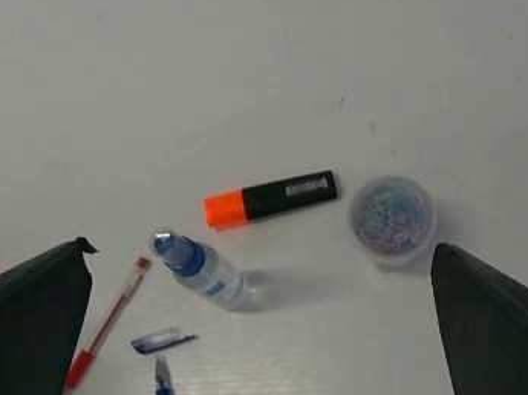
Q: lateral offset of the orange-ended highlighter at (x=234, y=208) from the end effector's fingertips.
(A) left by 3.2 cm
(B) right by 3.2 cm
(A) left by 3.2 cm
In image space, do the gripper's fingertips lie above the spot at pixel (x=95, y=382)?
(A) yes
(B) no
(A) yes
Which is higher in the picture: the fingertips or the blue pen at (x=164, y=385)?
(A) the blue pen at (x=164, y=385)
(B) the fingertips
(B) the fingertips
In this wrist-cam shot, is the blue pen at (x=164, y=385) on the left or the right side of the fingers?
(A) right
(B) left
(B) left
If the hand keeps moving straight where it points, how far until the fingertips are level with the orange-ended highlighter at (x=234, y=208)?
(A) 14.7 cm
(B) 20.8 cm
(B) 20.8 cm
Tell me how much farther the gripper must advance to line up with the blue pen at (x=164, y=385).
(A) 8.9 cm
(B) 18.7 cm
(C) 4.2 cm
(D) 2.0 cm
(A) 8.9 cm
